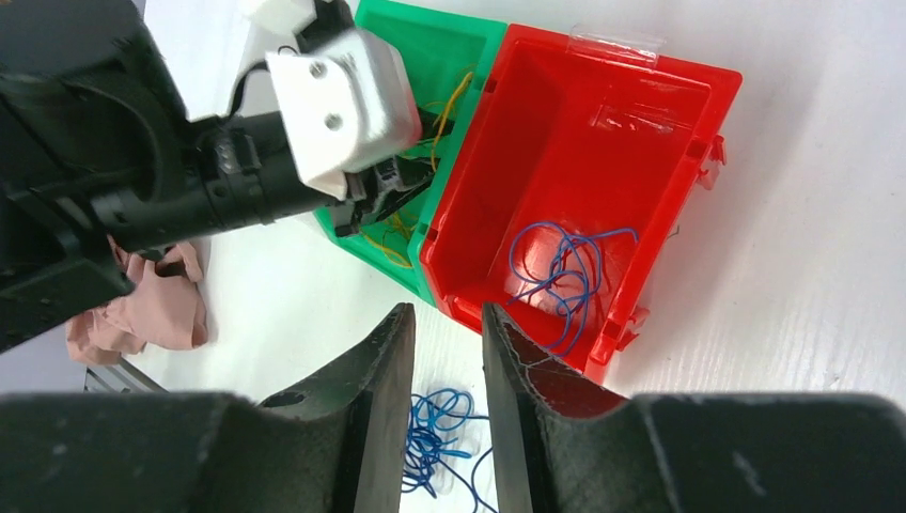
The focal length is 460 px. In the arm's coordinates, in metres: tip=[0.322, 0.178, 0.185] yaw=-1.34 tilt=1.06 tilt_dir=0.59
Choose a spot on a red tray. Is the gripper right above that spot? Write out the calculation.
Red tray: pixel (593, 144)
Going straight down, the gripper lands at: (593, 299)
Error right in the picture ≈ 0.003 m
Error up in the picture ≈ 0.100 m
Picture right, in the arm's axes = (cos(yaw), sin(yaw)) = (cos(-1.34), sin(-1.34)) = (0.229, -0.973)
Picture up, in the arm's axes = (-sin(yaw), cos(yaw)) = (0.973, 0.229)
Move = error right * picture right + error up * picture up = 0.003 * (0.229, -0.973) + 0.100 * (0.973, 0.229) = (0.098, 0.020) m
Goal = tip + move = (0.322, 0.178) + (0.098, 0.020) = (0.420, 0.198) m
Length of the move = sqrt(0.098^2 + 0.020^2) = 0.100 m
Lined up (within 0.02 m)? 0.100 >= 0.02, so no
